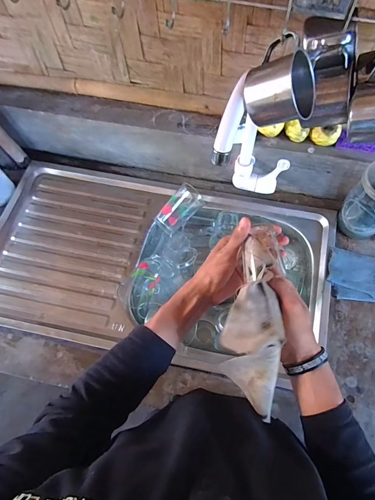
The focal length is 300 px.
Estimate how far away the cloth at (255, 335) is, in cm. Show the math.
Endpoints: (271, 226), (241, 391)
Real size ≈ 21.2 cm
Size in the image = √((271 − 241)² + (391 − 226)²) = 168 px
Depth = focal length × real size ÷ size in the image = 300 × 21.2 ÷ 168 = 37.9 cm
